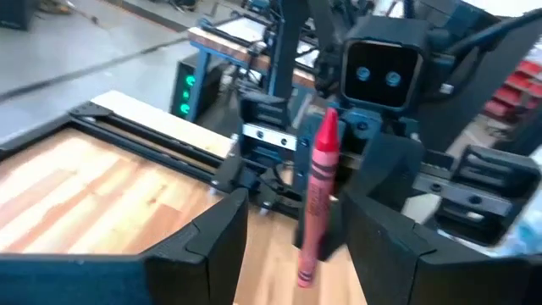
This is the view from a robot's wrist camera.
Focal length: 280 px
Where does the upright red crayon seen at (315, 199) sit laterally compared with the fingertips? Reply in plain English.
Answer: Best guess: 0.006 m right.
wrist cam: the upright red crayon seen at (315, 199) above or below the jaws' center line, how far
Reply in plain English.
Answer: 0.003 m up relative to the gripper axis.
